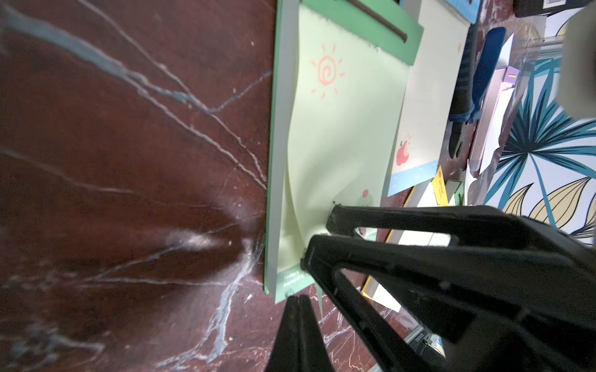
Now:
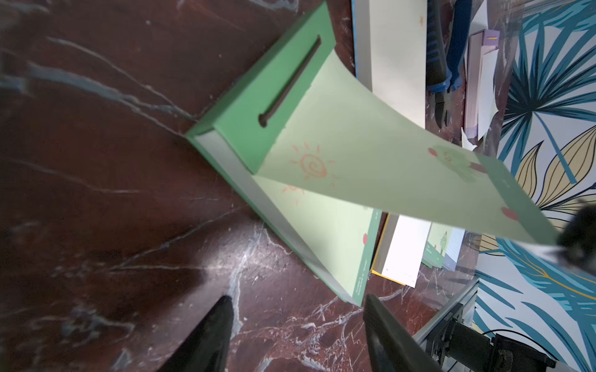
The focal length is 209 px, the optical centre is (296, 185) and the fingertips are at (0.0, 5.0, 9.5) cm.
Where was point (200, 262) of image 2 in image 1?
[192, 277]
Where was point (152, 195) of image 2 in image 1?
[147, 198]
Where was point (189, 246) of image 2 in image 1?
[181, 259]
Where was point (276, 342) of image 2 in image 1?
[258, 363]
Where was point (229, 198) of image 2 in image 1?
[236, 208]
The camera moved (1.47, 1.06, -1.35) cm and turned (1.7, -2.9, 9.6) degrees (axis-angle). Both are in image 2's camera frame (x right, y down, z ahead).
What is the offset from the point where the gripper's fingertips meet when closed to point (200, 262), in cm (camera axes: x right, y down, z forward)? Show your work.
Match in image 1: (192, 277)
Lens distortion: small
With the camera's turn undone = (192, 277) rotated by (-1.7, 2.9, -9.6) degrees = (220, 298)
Shift in y = 298 - 262 = 36 px
Pixels from centre = 298 - 185 = 113 px
Depth = (focal length · move down - pixels from centre · move ahead) / shift = (209 · 1.06 - 113 · (-1.35)) / 36 = (221.54 - (-152.55)) / 36 = 374.09 / 36 = 10.4 cm
Right of the camera ≈ -4.8 cm
Down from the camera ≈ 3.6 cm
From the fingertips = (right, down, depth) - fingertips = (-4.8, 3.6, 10.4) - (0.0, 5.0, 9.5) = (-4.8, -1.4, 0.9) cm
Is that point where the fingertips would close? maybe
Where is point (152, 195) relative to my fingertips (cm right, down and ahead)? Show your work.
Match in image 1: (147, 198)
Lens distortion: small
With the camera's turn undone = (147, 198) rotated by (-1.7, 2.9, -9.6) degrees = (166, 227)
Shift in y = 227 - 195 = 32 px
Pixels from centre = 227 - 185 = 42 px
Depth = (focal length · move down - pixels from centre · move ahead) / shift = (209 · 1.06 - 42 · (-1.35)) / 32 = (221.54 - (-56.7)) / 32 = 278.24 / 32 = 8.7 cm
Right of the camera = (x - centre x) · depth / focal length = (152 - 296) · 8.7 / 209 = -6.0 cm
Down from the camera = (y - centre y) · depth / focal length = (195 - 185) · 8.7 / 209 = 0.4 cm
From the fingertips = (right, down, depth) - fingertips = (-6.0, 0.4, 8.7) - (0.0, 5.0, 9.5) = (-6.0, -4.6, -0.8) cm
Is that point where the fingertips would close? no
